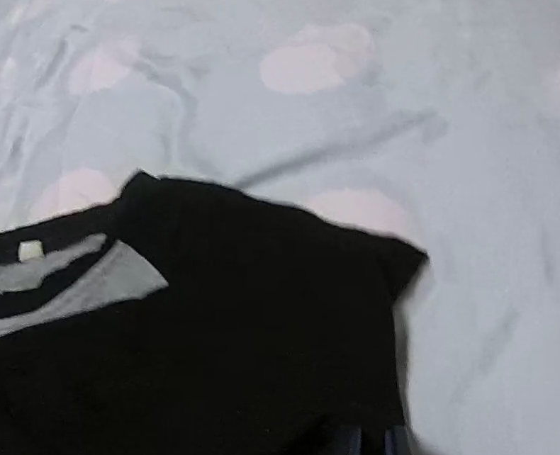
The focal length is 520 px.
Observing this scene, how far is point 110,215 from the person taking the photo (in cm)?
29.4

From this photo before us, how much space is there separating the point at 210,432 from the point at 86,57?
1.152 ft

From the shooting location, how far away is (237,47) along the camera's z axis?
0.358m

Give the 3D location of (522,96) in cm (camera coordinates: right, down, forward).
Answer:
(12.8, -7.6, 26.1)

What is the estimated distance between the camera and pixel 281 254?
240 mm

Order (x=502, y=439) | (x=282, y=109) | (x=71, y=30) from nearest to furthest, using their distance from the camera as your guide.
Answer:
1. (x=502, y=439)
2. (x=282, y=109)
3. (x=71, y=30)

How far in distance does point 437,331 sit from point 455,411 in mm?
35

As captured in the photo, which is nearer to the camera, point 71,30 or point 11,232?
point 11,232

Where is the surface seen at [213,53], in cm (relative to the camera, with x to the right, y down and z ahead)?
(-5.0, -12.4, 36.3)

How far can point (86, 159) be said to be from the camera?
1.119ft

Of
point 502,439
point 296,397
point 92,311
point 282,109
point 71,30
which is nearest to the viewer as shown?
point 502,439

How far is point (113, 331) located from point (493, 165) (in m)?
0.202

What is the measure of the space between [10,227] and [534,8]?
1.232 feet

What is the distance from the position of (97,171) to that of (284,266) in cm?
16.2

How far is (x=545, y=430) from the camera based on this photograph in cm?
17.0

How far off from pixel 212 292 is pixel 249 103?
131 mm

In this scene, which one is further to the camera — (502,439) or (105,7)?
(105,7)

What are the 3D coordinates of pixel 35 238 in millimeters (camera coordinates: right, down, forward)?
(-154, 2, 308)

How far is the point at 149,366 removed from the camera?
0.756ft

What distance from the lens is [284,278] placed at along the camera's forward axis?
23.3 centimetres

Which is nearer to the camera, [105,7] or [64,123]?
[64,123]

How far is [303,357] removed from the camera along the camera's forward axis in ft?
0.692

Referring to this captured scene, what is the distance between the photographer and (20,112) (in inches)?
16.29
